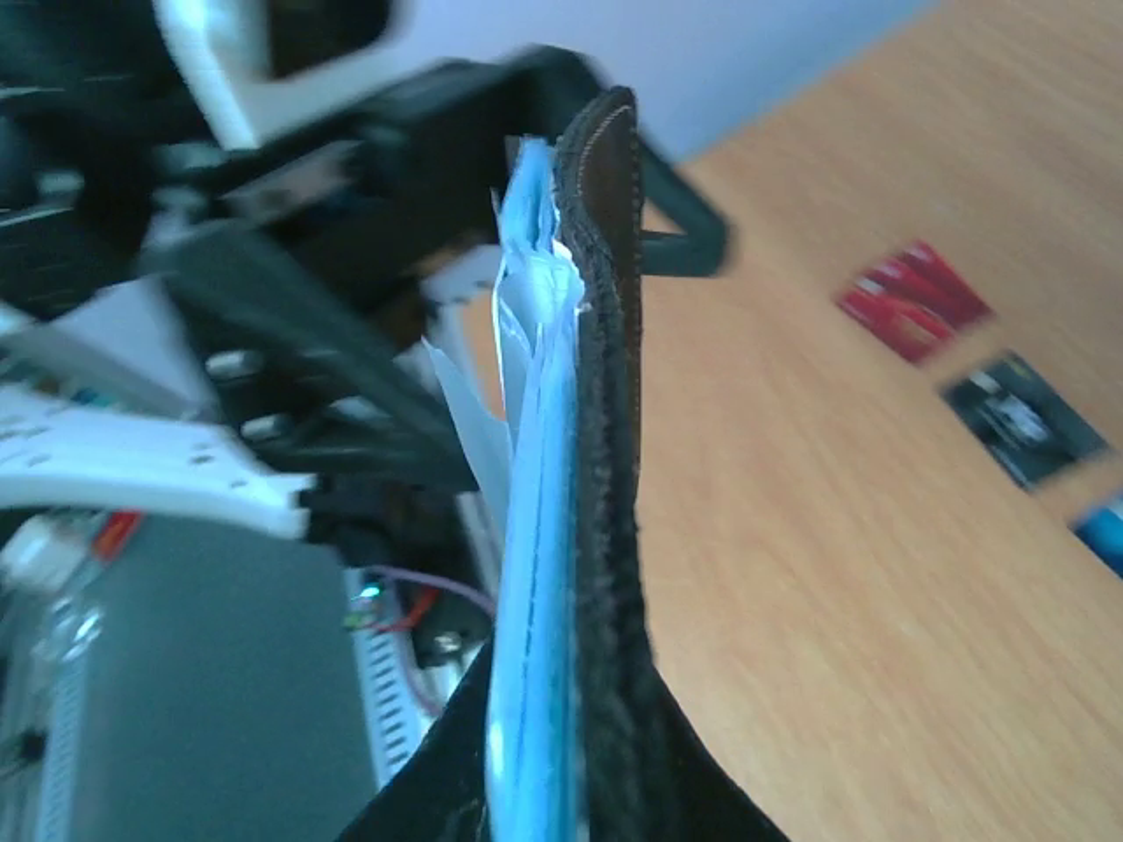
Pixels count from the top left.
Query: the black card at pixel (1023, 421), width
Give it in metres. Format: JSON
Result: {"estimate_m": 0.052}
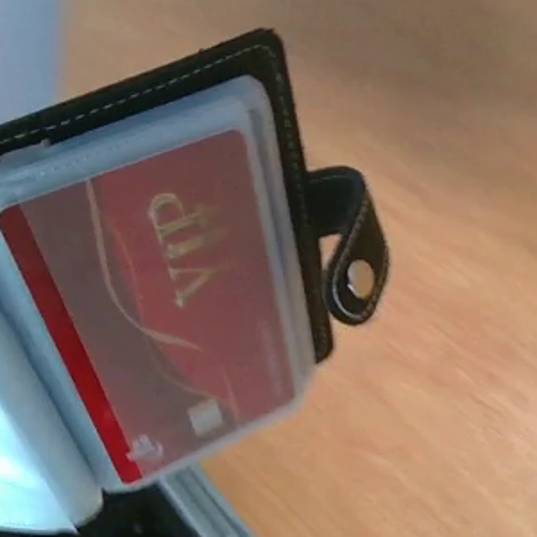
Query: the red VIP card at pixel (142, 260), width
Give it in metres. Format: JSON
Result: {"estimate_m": 0.049}
